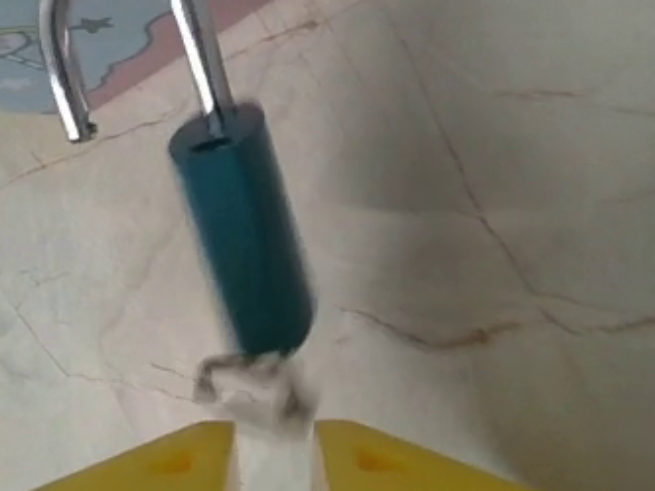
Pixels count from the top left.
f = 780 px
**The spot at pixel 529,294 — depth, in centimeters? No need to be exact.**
10 cm

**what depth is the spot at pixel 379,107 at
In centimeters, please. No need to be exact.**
11 cm

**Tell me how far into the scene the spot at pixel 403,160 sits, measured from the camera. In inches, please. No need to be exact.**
4 in

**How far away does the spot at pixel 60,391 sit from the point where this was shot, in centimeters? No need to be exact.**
18 cm

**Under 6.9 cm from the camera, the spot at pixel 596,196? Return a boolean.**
False

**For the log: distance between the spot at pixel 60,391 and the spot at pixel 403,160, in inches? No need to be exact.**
5 in

